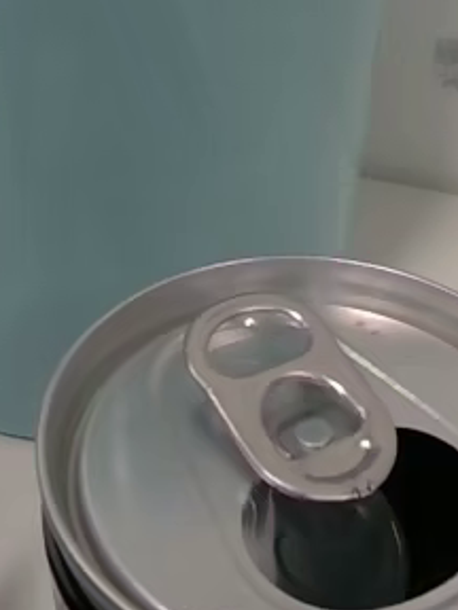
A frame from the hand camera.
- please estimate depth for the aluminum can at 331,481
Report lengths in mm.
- 75mm
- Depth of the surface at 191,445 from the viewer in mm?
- 80mm
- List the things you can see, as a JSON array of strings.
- ["opened metal drink can with a pull tab", "light blue object", "white surface"]
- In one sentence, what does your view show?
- It shows a close-up of the silver top of an opened drink can, its pull tab still attached, in front of a large light blue object on a pale surface.
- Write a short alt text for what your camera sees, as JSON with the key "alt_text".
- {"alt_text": "Close-up of the top of an opened metal drink can, with a light blue object behind it"}
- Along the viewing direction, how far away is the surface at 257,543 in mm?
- 74mm
